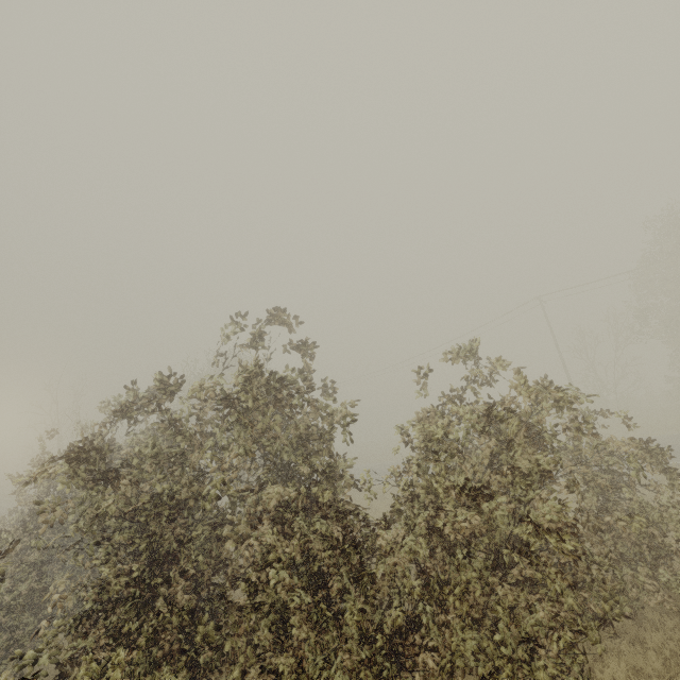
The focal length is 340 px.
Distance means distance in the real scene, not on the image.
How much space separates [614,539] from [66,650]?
994 centimetres

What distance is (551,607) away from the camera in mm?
4316

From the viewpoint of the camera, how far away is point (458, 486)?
4.82m

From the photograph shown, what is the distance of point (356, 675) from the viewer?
15.6ft

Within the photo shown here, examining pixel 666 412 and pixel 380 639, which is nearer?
pixel 380 639

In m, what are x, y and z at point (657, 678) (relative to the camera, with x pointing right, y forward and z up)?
(4.66, 5.00, -4.98)

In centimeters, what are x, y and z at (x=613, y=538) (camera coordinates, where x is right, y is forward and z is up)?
(559, 694, -405)

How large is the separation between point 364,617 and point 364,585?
362 mm

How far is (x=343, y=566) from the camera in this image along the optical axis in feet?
16.5

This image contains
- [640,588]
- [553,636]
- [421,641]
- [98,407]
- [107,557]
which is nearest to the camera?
[553,636]

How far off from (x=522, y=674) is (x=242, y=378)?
17.7ft

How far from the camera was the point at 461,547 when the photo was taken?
520cm

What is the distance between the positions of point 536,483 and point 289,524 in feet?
12.7

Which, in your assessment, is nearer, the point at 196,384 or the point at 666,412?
the point at 196,384

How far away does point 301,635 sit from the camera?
14.4ft

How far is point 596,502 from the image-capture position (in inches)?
294

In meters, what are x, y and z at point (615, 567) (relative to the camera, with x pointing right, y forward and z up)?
(4.66, 5.74, -3.85)

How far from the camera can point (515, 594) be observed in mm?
4984

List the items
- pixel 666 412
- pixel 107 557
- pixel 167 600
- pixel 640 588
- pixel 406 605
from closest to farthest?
1. pixel 167 600
2. pixel 107 557
3. pixel 640 588
4. pixel 406 605
5. pixel 666 412

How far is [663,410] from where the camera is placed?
2798 centimetres

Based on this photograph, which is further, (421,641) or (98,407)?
(98,407)
